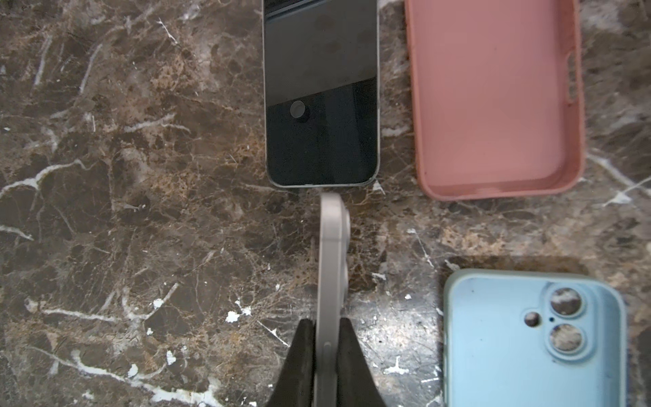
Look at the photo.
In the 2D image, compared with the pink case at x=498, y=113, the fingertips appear lower.
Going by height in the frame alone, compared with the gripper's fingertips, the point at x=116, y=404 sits lower.
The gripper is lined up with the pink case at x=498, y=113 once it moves 9.4 cm right and 7.3 cm up.
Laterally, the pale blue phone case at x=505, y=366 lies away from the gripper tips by 9.8 cm right.
